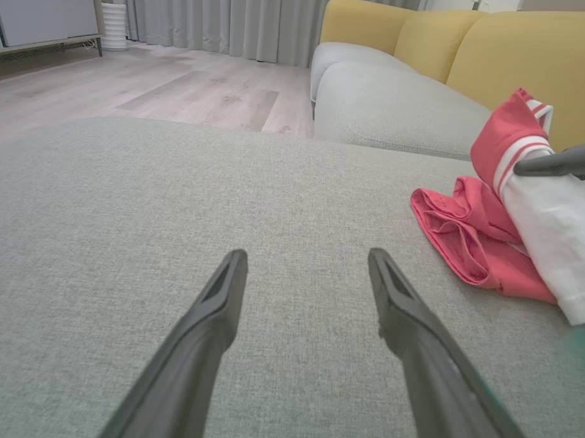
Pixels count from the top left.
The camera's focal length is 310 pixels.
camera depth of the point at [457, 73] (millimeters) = 1419
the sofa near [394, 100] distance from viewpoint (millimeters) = 800
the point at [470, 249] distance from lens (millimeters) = 218
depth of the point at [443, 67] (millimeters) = 1566
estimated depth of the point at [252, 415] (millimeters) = 141
